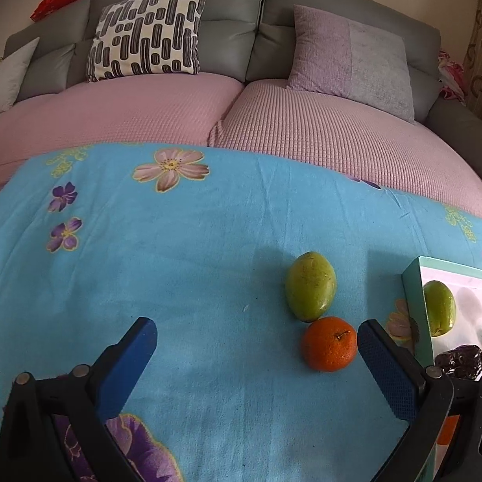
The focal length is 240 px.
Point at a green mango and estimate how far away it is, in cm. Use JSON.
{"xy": [311, 279], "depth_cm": 16.2}
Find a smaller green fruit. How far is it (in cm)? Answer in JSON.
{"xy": [440, 300], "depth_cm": 15.4}
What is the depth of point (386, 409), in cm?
13.1
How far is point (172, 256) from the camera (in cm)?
18.7
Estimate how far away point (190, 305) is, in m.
0.166
